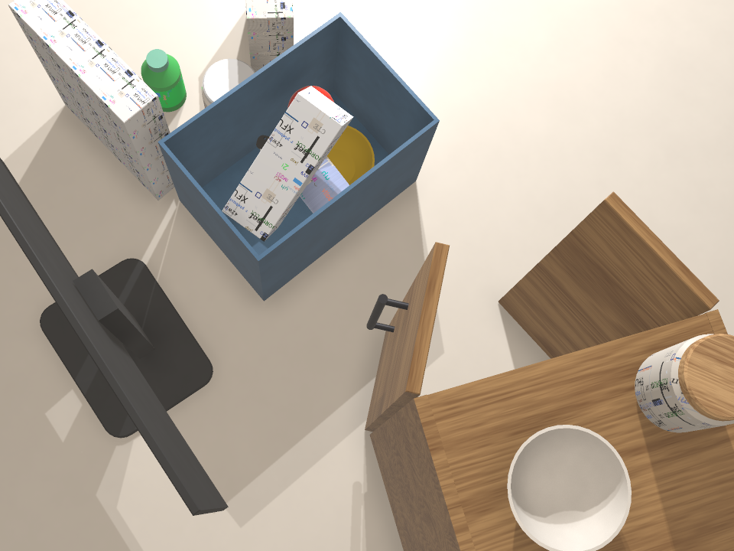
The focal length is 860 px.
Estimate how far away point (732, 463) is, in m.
0.79
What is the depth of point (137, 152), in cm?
110.5
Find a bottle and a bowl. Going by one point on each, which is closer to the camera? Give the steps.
Bottle: pixel (164, 79), depth: about 123.6 cm
Bowl: pixel (569, 489), depth: about 77.0 cm
Compare the depths: 77.0 < 123.6
Closer to the camera: bowl
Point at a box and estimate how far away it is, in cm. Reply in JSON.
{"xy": [99, 89], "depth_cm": 102.6}
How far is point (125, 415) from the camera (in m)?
1.19
